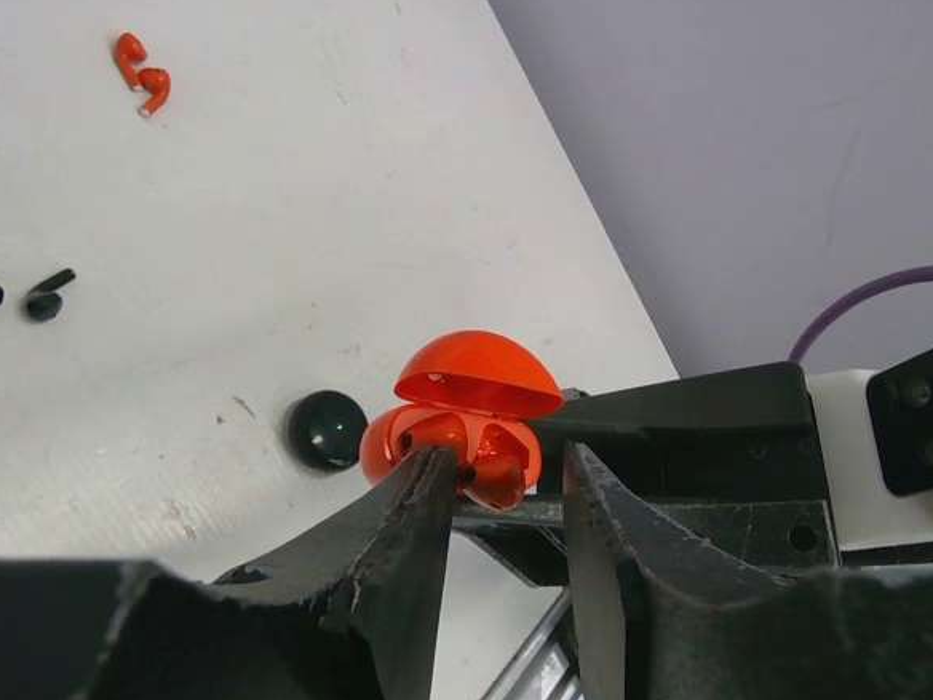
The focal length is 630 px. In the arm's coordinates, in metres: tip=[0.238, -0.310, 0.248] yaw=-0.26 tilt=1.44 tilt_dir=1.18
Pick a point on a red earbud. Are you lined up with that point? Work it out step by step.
Red earbud: at (128, 53)
Spot straight below the gripper: (471, 468)
Offset right in the image ≈ -0.100 m
Offset up in the image ≈ 0.276 m
Image right, in the arm's axes = (cos(yaw), sin(yaw)) = (cos(-0.26), sin(-0.26)) = (0.966, -0.257)
Image up, in the arm's axes = (-sin(yaw), cos(yaw)) = (0.257, 0.966)
Move = offset right * image right + offset up * image up = -0.100 * (0.966, -0.257) + 0.276 * (0.257, 0.966) = (-0.026, 0.292) m
Goal = tip + move = (0.238, -0.310) + (-0.026, 0.292) = (0.212, -0.018) m
Distance to move = sqrt((-0.026)^2 + 0.292^2) = 0.293 m
Lined up (within 0.02 m)? 0.293 >= 0.02, so no
